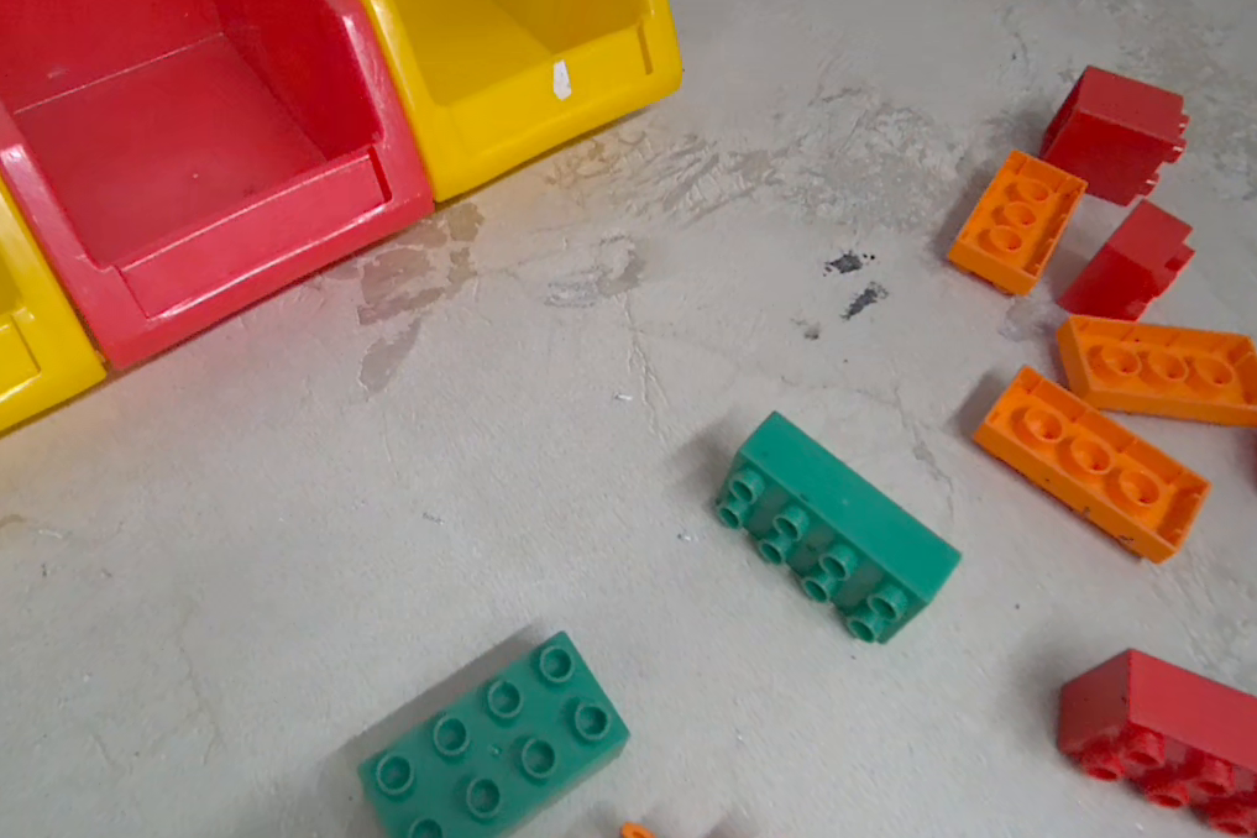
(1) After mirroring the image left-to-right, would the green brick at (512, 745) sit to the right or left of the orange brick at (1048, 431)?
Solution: right
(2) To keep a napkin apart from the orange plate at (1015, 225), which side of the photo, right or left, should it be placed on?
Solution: left
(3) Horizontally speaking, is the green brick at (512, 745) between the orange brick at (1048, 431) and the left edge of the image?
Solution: yes
